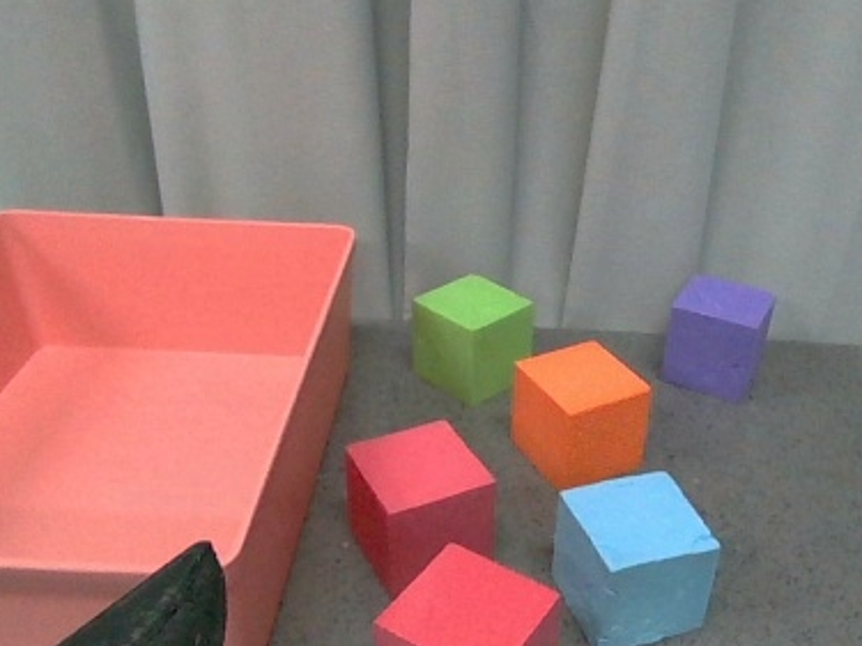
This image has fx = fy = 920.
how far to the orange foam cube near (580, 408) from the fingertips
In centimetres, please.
approximately 42.9 cm
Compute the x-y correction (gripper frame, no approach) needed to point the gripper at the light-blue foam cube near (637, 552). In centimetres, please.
right: 4.7 cm; down: 20.5 cm
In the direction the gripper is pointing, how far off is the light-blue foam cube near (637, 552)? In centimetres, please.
approximately 25.9 cm
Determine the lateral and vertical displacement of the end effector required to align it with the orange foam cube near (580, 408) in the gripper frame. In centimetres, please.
right: 2.8 cm; down: 19.6 cm
